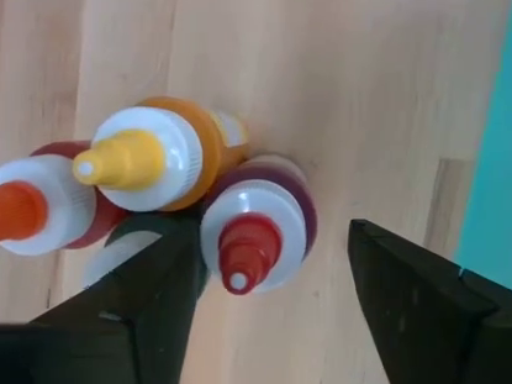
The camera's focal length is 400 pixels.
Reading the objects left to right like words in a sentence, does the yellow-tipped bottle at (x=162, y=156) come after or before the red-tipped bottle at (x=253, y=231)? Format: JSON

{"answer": "before"}

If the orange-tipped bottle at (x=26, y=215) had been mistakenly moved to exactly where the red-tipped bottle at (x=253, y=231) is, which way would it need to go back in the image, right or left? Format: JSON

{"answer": "left"}

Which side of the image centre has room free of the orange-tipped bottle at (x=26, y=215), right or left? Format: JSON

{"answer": "right"}

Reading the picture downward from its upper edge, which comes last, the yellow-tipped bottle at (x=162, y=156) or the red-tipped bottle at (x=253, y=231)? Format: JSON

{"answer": "the red-tipped bottle"}

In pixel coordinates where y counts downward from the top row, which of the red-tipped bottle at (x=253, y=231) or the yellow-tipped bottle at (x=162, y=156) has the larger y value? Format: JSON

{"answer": "the red-tipped bottle"}

